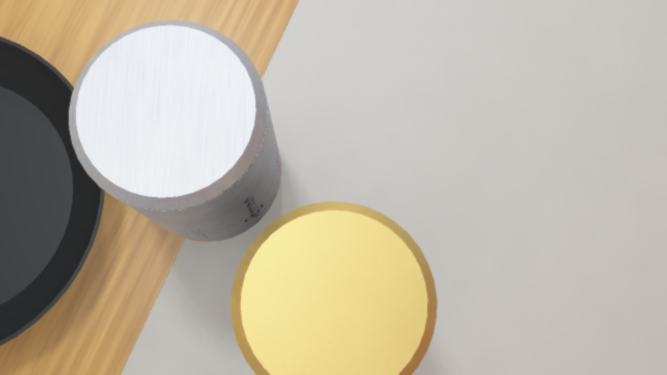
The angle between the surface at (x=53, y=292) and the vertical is 48 degrees.
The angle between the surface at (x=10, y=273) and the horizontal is 0 degrees.
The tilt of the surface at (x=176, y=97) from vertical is 90 degrees.
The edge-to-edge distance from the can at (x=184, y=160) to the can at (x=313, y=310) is 20 mm.
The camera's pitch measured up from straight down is 11 degrees.
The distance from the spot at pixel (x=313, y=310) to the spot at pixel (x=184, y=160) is 71 mm.
